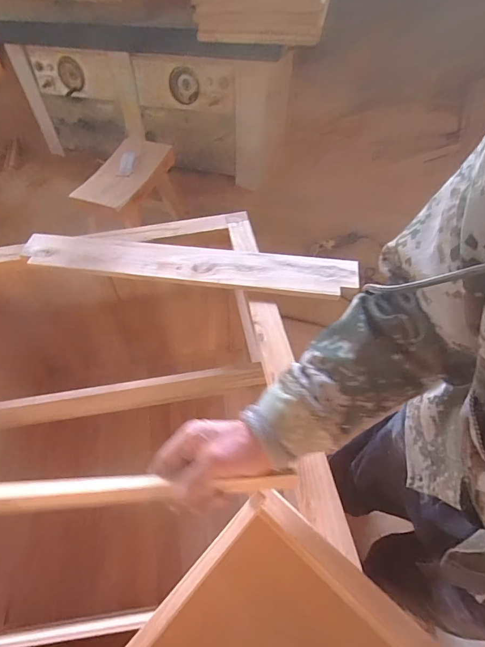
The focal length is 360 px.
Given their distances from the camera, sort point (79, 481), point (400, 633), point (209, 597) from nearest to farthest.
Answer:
point (79, 481), point (400, 633), point (209, 597)

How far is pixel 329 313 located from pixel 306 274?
0.328ft

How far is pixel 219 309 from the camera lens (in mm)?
1308

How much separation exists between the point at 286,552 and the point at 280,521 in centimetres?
9.8

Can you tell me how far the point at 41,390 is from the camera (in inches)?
48.11

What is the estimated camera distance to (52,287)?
3.485 feet

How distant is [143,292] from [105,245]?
33.8 cm

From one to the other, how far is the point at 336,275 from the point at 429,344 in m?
0.498

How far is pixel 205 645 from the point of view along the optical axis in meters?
0.436

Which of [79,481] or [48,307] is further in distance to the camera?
[48,307]

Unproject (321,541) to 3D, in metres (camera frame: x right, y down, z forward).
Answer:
(0.091, 0.259, 0.435)

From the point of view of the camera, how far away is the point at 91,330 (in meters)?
1.230

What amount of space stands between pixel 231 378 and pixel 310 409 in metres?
0.447

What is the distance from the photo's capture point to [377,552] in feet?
3.115

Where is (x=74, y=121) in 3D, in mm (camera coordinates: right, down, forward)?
(-947, -1127, 1929)

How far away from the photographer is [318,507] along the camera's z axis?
0.569 m

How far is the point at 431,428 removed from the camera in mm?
541

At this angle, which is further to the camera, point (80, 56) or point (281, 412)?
point (80, 56)

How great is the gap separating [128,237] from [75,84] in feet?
4.537

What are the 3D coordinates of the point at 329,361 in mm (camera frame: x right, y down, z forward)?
(88, 40, 387)

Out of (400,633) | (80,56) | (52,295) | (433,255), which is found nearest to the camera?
(433,255)

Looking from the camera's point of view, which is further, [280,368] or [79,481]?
[280,368]

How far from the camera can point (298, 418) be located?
36.8cm
